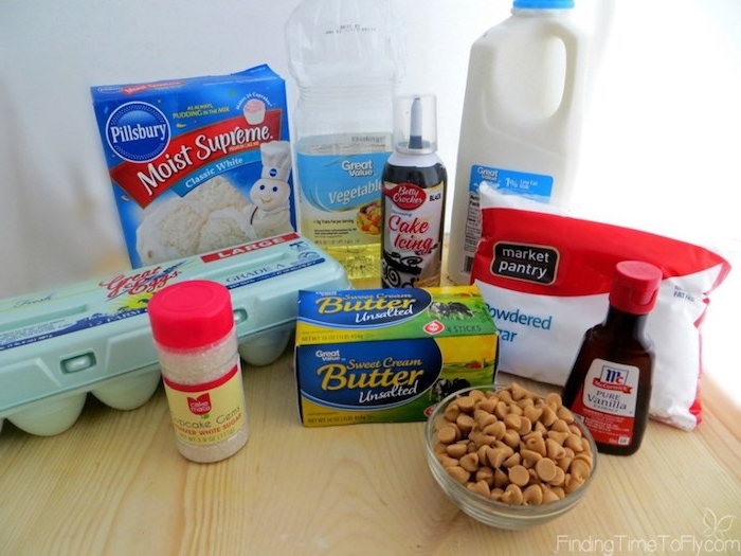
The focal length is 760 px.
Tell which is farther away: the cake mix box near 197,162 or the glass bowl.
the cake mix box
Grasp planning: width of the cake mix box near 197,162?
141 mm
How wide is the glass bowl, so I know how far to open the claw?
87 mm
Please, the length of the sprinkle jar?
108 mm
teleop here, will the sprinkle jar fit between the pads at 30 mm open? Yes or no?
no
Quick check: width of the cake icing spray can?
47 mm
